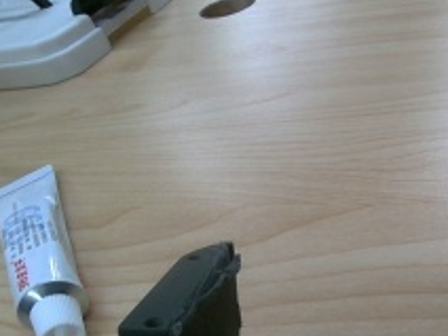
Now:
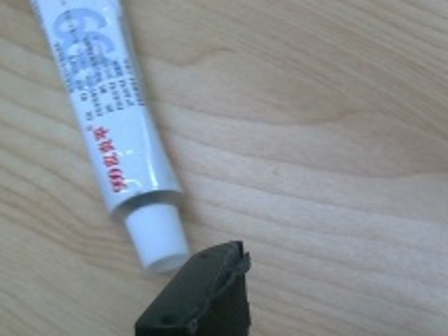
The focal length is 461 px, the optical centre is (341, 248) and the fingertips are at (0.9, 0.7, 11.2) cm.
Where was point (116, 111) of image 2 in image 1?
[34, 247]
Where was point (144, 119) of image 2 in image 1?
[55, 245]
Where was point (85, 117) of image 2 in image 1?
[10, 258]
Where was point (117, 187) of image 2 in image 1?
[22, 287]
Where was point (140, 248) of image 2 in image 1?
[38, 329]
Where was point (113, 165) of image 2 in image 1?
[22, 276]
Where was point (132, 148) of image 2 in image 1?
[40, 263]
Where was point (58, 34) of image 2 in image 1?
[5, 224]
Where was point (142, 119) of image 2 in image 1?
[53, 247]
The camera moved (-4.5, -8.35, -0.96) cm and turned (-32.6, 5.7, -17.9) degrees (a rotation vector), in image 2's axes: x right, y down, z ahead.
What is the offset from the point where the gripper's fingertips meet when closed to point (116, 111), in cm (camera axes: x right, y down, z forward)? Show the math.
In image 1: (34, 247)
Lens distortion: small
With the camera's turn undone = (34, 247) rotated by (32.6, -5.7, 17.9) degrees = (-68, -214)
Shift in y = -214 - 111 = -325 px
Pixels from centre = -214 - 248 = -462 px
Depth = (focal length * move down - pixels from centre * move ahead) / shift = (461 * (-8.35) - (-462) * (-0.96)) / (-325) = (-3849.35 - 443.52) / (-325) = -4292.87 / (-325) = 13.2 cm
Right of the camera = (x - centre x) * depth / focal length = (116 - 341) * 13.2 / 461 = -6.4 cm
Down from the camera = (y - centre y) * depth / focal length = (111 - 248) * 13.2 / 461 = -3.9 cm
Offset = (right, down, depth) - fingertips = (-6.4, -3.9, 13.2) - (0.9, 0.7, 11.2) = (-7.3, -4.6, 2.0) cm
If I closed now, would that point be between the fingertips? no
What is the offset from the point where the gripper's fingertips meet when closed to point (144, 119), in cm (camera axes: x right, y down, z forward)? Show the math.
In image 1: (55, 245)
Lens distortion: small
With the camera's turn undone = (55, 245) rotated by (32.6, -5.7, 17.9) degrees = (-36, -205)
Shift in y = -205 - 119 = -324 px
Pixels from centre = -205 - 248 = -453 px
Depth = (focal length * move down - pixels from centre * move ahead) / shift = (461 * (-8.35) - (-453) * (-0.96)) / (-324) = (-3849.35 - 434.88) / (-324) = -4284.23 / (-324) = 13.2 cm
Right of the camera = (x - centre x) * depth / focal length = (144 - 341) * 13.2 / 461 = -5.6 cm
Down from the camera = (y - centre y) * depth / focal length = (119 - 248) * 13.2 / 461 = -3.7 cm
Offset = (right, down, depth) - fingertips = (-5.6, -3.7, 13.2) - (0.9, 0.7, 11.2) = (-6.5, -4.4, 2.0) cm
If I closed now, would that point be between the fingertips? no
